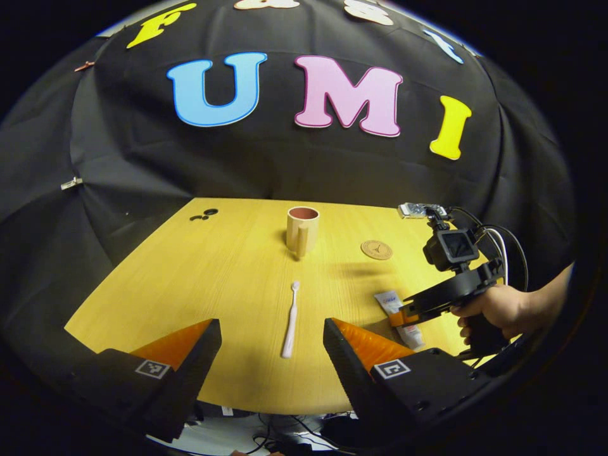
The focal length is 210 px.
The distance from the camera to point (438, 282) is 41.7 cm.
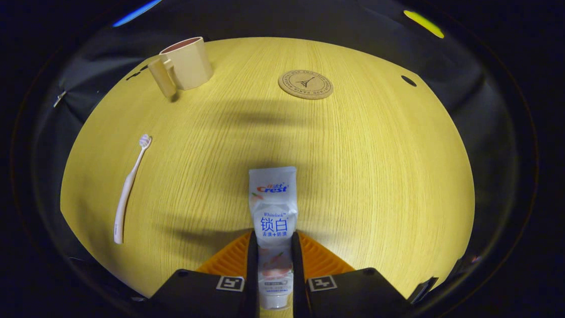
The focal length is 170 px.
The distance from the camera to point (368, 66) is 31.8 cm.
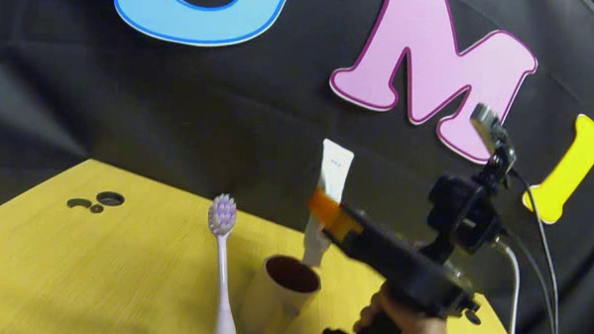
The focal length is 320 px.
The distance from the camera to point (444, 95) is 50.0 cm.
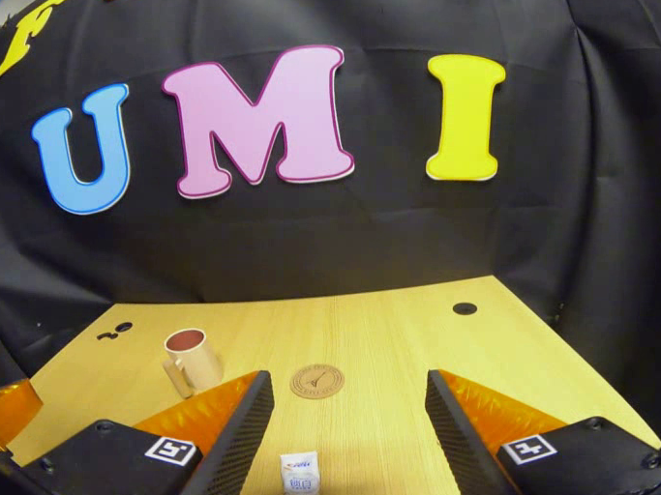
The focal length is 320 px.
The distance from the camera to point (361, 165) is 53.7 cm.
